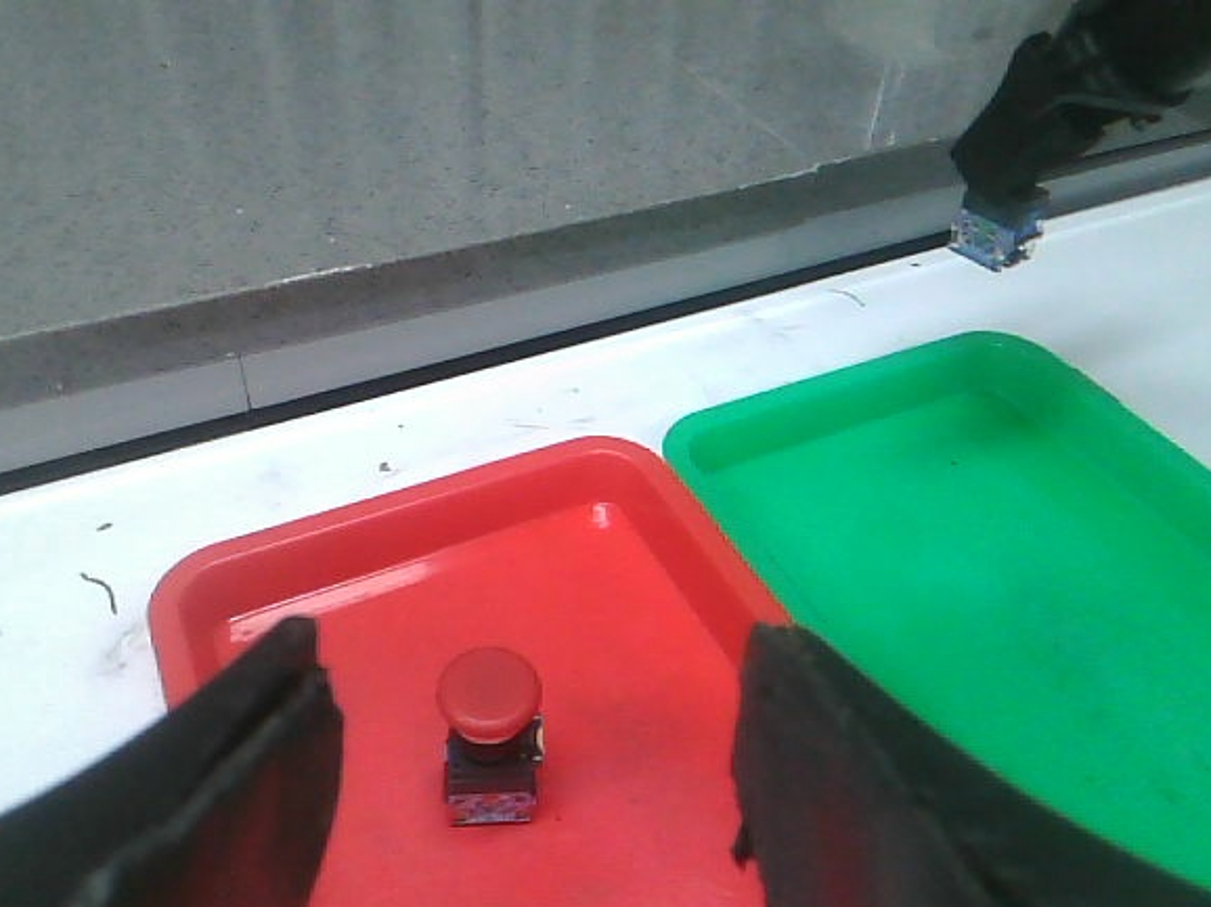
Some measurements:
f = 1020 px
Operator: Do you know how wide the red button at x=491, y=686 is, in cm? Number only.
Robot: 3.6
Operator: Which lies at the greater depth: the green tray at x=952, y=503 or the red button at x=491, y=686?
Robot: green tray
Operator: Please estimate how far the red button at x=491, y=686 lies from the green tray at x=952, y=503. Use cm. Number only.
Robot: 31.0
